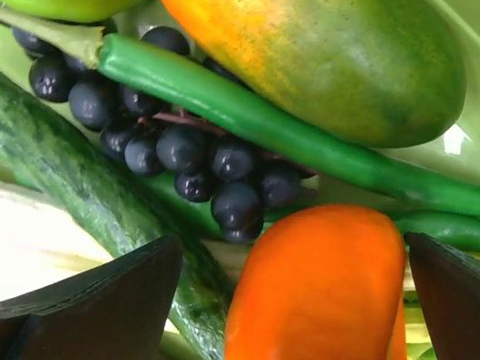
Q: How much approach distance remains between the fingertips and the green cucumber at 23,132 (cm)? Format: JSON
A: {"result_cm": 2.9}
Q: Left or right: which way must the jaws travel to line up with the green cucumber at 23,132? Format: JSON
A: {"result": "left"}
